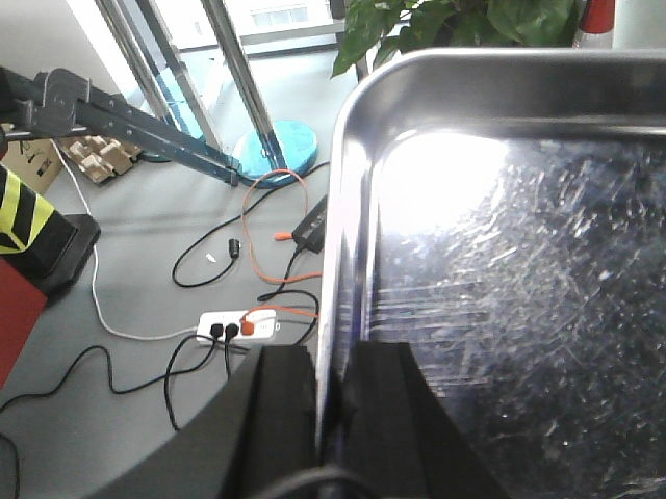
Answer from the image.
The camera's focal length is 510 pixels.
the silver tray at pixel (520, 270) z distance from camera ... 18 cm.
which nearer point (378, 93) vs point (108, 252) ... Point (378, 93).
lens-to-point (315, 397) distance ... 11 cm.
Euclidean point (76, 369)–the silver tray at pixel (520, 270) ... 148 cm.
point (128, 180) camera depth ... 194 cm.
est. distance point (315, 397) to point (378, 93) ... 13 cm.
